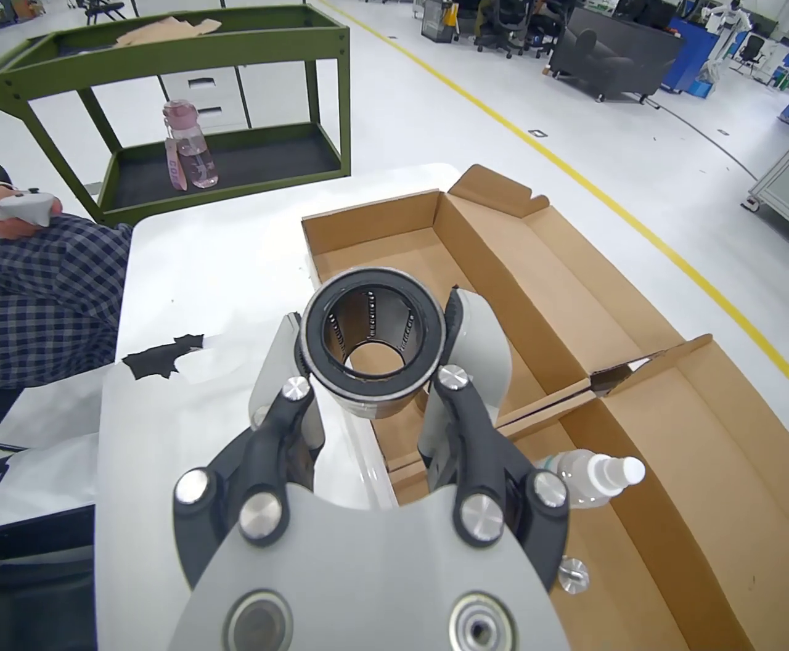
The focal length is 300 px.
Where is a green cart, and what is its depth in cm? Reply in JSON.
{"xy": [197, 61], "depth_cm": 53.9}
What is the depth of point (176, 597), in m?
0.226
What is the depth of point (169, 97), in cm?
148.6
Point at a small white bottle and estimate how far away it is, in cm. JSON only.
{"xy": [588, 470], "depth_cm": 18.7}
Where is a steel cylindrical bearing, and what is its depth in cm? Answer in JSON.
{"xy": [373, 352], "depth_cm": 35.8}
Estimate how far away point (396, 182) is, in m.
0.558
